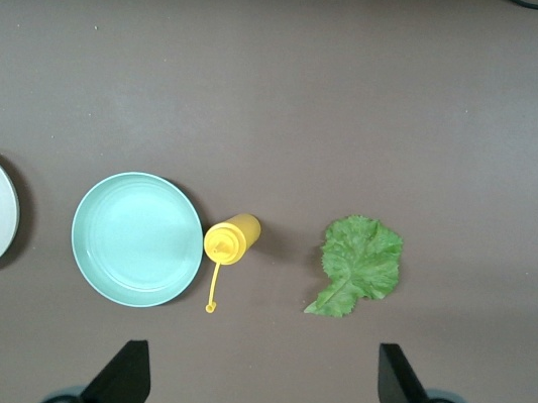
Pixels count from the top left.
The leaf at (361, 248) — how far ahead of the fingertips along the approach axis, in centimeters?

38.8

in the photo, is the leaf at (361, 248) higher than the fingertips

yes

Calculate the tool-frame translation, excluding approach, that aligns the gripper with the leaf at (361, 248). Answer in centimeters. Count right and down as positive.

11.2, 4.1

